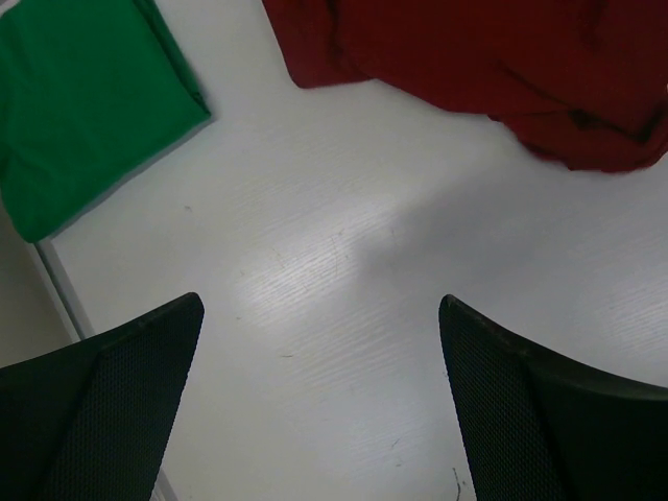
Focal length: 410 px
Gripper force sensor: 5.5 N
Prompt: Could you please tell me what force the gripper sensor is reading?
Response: The gripper force sensor is reading 5.5 N.

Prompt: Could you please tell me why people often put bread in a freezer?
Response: Freezing bread keeps it from going mouldy, so it lasts much longer.

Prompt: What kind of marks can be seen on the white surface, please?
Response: Small dark scuffs and scratches

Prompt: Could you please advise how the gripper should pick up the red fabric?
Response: Pinch a raised fold gently

Prompt: Which side of the fingers is the folded bright green cloth t-shirt seen at column 84, row 104 on, and how far over in millimeters? Tell me briefly.
Response: 226 mm to the left or so.

Prompt: Along the gripper's pointing direction, how far is the fingertip plane from the folded bright green cloth t-shirt seen at column 84, row 104 in millimeters? Tell me briefly.
Response: Estimated 259 mm.

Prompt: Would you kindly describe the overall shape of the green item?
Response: Roughly rectangular

